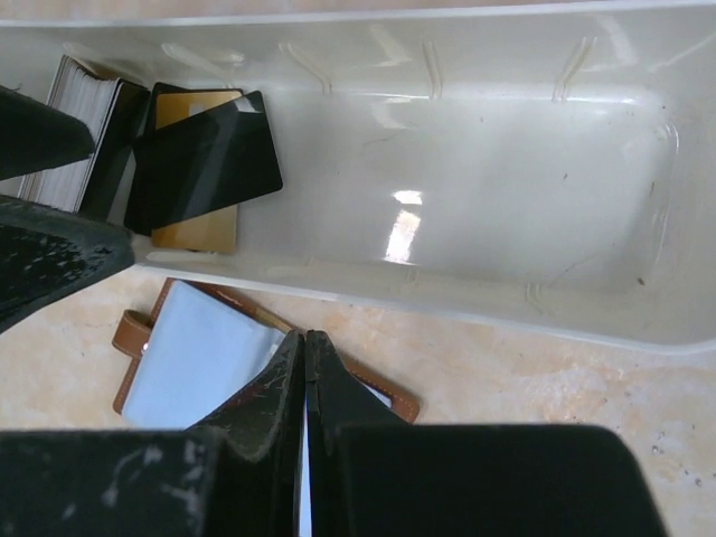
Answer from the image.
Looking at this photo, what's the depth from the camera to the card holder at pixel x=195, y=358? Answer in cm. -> 26.2
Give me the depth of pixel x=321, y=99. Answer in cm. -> 24.8
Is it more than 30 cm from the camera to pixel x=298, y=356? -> No.
